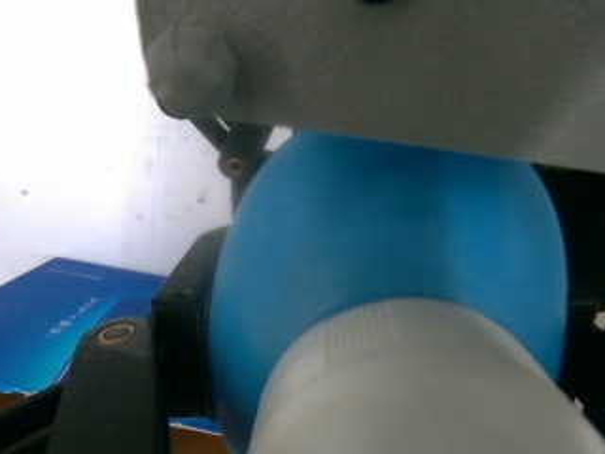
Operator: i need the depth for the white cap @ (401, 388)
Report lengths in inches. Digits only.
Robot: 1.8
Operator: i need the depth for the spot at (188, 165)
Report lengths in inches. Digits only.
Robot: 13.4
Operator: i need the depth for the spot at (103, 203)
Report lengths in inches. Digits only.
Robot: 14.0
Operator: i need the depth for the spot at (409, 243)
Report lengths in inches. Digits only.
Robot: 2.5
Operator: i need the depth for the spot at (290, 339)
Report lengths in inches. Digits only.
Robot: 2.6
Operator: i need the depth for the spot at (140, 169)
Report lengths in inches. Digits only.
Robot: 13.5
Operator: From this vantage point, how far off is the spot at (10, 324) in inches? Digits only.
Robot: 10.6
Operator: From this vantage point, how far off is the spot at (137, 292) in inches? Digits only.
Robot: 13.2
